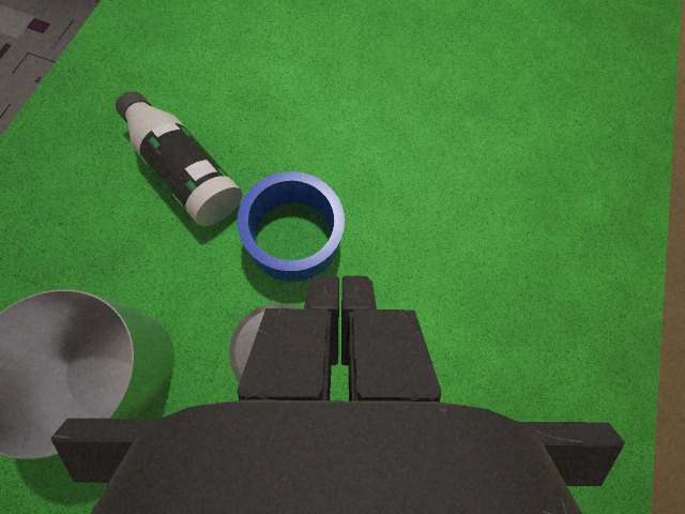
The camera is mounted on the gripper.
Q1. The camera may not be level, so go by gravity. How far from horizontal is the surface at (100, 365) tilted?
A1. 0°

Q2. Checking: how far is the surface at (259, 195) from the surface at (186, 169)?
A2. 6.7 cm

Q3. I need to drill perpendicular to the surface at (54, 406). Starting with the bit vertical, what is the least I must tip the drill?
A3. 84°

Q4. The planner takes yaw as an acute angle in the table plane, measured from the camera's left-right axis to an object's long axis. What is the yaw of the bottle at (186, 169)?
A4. 48°

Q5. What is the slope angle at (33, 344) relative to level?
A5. 86°

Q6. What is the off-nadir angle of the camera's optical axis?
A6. 16°

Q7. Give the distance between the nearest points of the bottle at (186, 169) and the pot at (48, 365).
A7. 9.0 cm

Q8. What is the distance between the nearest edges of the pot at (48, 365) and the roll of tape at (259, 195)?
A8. 9.5 cm

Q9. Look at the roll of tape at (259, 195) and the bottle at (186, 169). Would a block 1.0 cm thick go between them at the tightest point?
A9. yes

